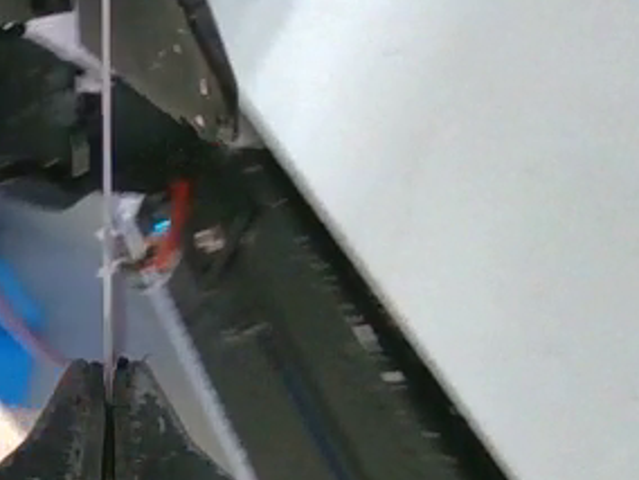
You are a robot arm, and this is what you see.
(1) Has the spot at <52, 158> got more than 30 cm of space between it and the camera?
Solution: Yep.
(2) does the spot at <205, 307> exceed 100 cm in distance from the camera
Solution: Nope.
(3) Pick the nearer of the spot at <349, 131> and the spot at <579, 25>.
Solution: The spot at <579, 25>.
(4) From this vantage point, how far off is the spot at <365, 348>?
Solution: 46.5 cm.
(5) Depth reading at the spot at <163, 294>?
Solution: 61.9 cm.
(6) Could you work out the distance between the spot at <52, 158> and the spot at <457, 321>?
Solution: 23.4 cm.
